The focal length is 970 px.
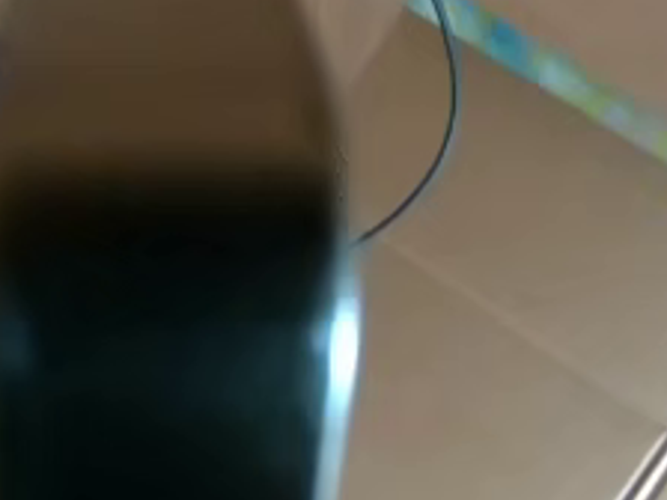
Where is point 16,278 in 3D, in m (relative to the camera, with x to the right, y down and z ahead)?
(-0.014, 0.001, 0.042)

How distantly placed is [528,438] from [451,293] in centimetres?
15.4

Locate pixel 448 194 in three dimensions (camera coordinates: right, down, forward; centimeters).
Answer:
(10.6, -5.3, 98.1)

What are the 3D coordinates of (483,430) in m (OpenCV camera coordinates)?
(0.137, 0.171, 0.947)

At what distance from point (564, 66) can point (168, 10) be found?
3.077 ft

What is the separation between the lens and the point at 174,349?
4.4 cm

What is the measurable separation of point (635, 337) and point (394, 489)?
0.267 metres

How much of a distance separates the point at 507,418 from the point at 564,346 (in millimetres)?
86

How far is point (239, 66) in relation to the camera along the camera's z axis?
4.9 centimetres

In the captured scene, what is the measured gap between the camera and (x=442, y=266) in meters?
0.970

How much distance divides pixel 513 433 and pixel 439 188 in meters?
0.244

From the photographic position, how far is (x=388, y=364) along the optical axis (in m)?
0.949

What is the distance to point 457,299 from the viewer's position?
3.167 ft

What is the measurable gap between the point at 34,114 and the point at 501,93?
0.983 metres

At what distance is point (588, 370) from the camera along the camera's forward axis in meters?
0.960

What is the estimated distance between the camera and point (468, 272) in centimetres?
97.0

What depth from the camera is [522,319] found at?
96.5 centimetres

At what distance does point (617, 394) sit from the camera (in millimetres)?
958
